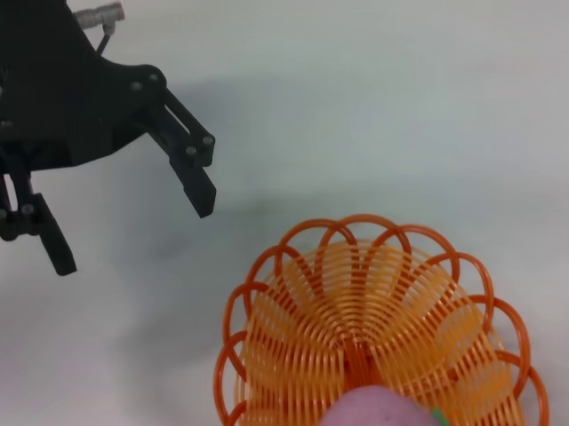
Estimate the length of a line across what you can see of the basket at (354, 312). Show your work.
Actual span ≈ 12.6 cm
Edge pixels: (223, 320), (521, 320)
Span in pixels = 521 − 223 = 298 px
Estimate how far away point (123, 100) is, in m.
0.243
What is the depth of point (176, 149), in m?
0.247
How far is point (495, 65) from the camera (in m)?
0.422
